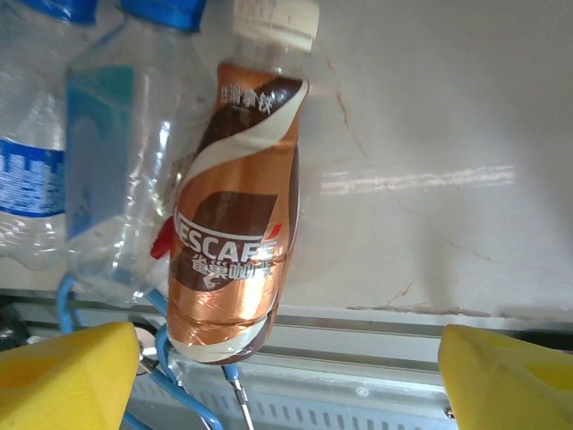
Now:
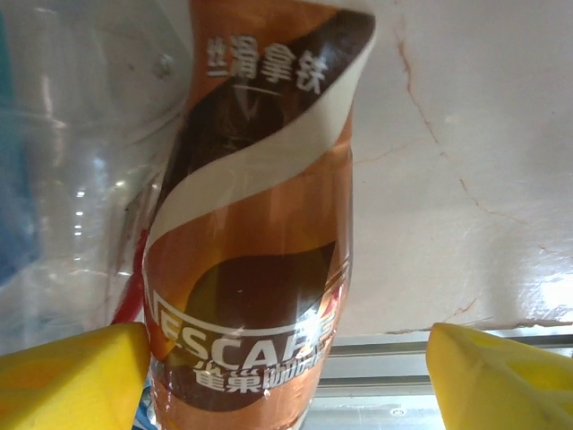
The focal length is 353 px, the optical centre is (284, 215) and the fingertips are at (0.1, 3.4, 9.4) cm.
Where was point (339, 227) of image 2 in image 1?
[281, 188]
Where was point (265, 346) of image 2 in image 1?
[231, 245]
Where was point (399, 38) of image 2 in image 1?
[337, 93]
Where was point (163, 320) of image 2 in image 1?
[181, 229]
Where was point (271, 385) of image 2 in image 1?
[234, 277]
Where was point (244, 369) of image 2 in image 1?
[219, 260]
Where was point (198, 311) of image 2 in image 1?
[198, 219]
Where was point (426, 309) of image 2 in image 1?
[373, 289]
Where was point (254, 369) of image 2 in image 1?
[224, 262]
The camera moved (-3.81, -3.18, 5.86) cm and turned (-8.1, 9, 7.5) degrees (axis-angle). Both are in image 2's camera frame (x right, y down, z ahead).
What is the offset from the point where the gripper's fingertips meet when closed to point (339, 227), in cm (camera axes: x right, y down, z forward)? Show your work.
Match in image 1: (281, 188)
Lens distortion: small
Corrected for the turn = (281, 188) rotated by (8.1, -9, -7.5) degrees = (217, 141)
Disparity in x = 217 − 339 = -122 px
Pixels from centre = 217 − 284 = -67 px
Depth = (focal length × move right − pixels from centre × move ahead) / disparity = (353 × (-3.81) − (-67) × 5.86) / (-122) = (-1344.93 − (-392.62)) / (-122) = -952.31 / (-122) = 7.8 cm
Right of the camera = (x − centre x) × depth / focal length = (339 − 284) × 7.8 / 353 = 1.2 cm
Down from the camera = (y − centre y) × depth / focal length = (227 − 215) × 7.8 / 353 = 0.3 cm
From the fingertips = (right, down, depth) − fingertips = (1.2, 0.3, 7.8) − (0.1, 3.4, 9.4) = (1.1, -3.1, -1.6) cm
Between the fingers? no
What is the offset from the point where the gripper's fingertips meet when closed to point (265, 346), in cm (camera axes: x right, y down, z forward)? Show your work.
Match in image 1: (231, 245)
Lens distortion: small
Corrected for the turn = (231, 245) rotated by (8.1, -9, -7.5) degrees = (174, 206)
Disparity in y = 206 − 346 = -140 px
Pixels from centre = 206 − 215 = -9 px
Depth = (focal length × move down − pixels from centre × move ahead) / disparity = (353 × (-3.18) − (-9) × 5.86) / (-140) = (-1122.54 − (-52.74)) / (-140) = -1069.8 / (-140) = 7.6 cm
Right of the camera = (x − centre x) × depth / focal length = (265 − 284) × 7.6 / 353 = -0.4 cm
Down from the camera = (y − centre y) × depth / focal length = (346 − 215) × 7.6 / 353 = 2.8 cm
From the fingertips = (right, down, depth) − fingertips = (-0.4, 2.8, 7.6) − (0.1, 3.4, 9.4) = (-0.5, -0.6, -1.8) cm
Between the fingers? maybe
